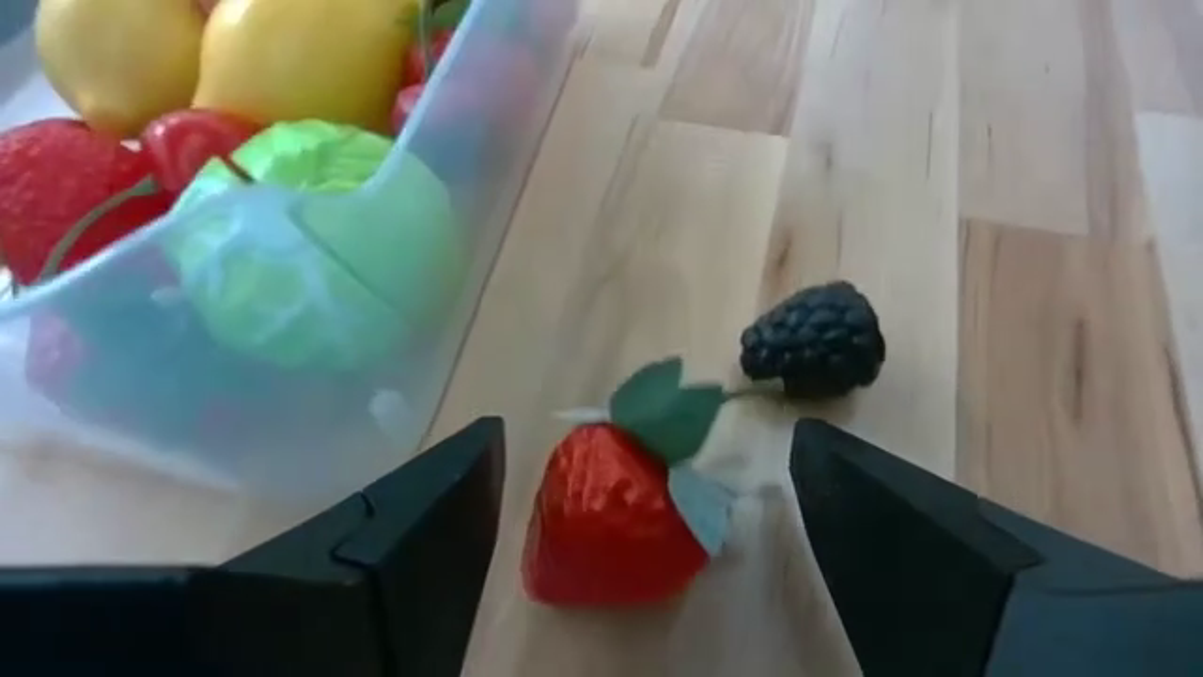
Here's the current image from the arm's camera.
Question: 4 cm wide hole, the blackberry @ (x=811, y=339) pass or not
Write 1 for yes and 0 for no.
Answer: 1

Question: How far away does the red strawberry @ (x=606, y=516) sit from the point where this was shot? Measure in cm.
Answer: 9.2 cm

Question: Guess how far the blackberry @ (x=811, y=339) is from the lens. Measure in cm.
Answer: 11.5 cm

